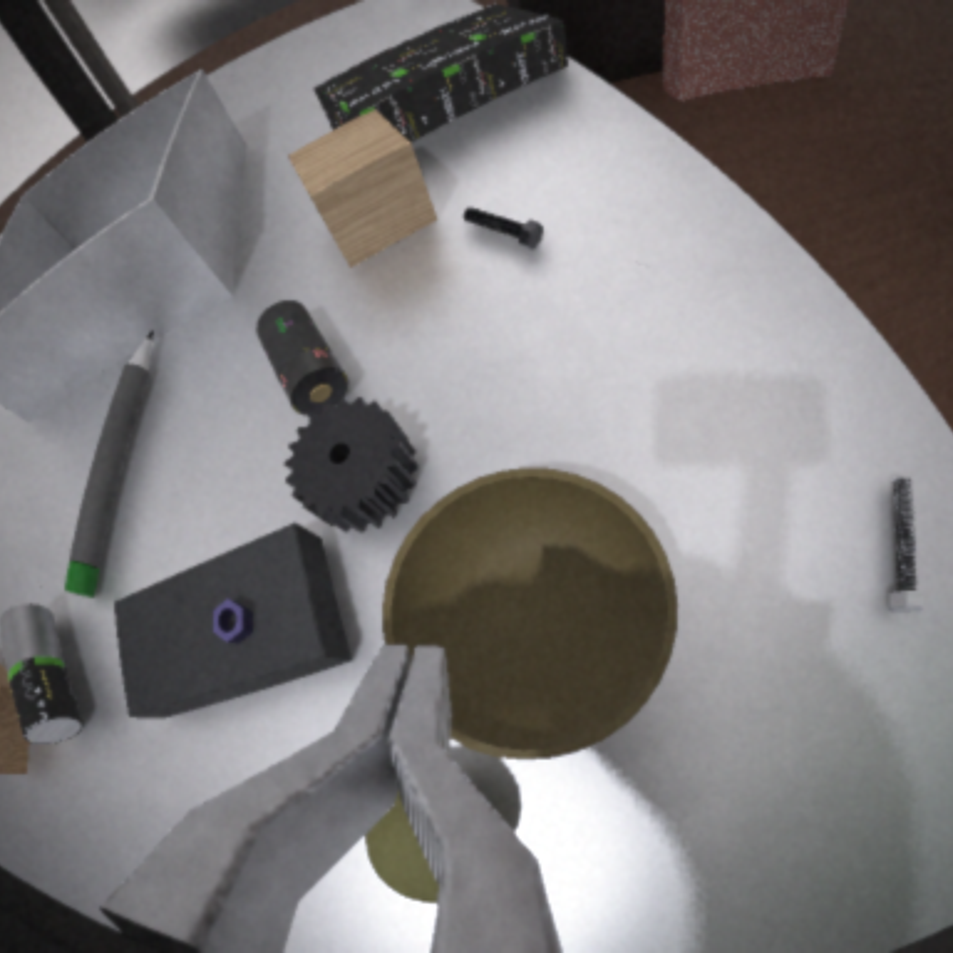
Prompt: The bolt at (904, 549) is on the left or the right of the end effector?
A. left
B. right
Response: B.

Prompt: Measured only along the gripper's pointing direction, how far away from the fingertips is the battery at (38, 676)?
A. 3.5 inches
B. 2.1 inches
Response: B.

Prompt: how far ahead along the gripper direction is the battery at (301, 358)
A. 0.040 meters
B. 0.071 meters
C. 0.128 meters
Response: C.

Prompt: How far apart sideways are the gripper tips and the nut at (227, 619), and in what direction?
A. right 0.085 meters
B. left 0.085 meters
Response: B.

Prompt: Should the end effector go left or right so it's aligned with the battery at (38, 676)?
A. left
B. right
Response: A.

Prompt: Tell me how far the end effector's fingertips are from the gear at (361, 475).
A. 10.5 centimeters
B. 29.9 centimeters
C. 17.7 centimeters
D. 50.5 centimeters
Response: A.

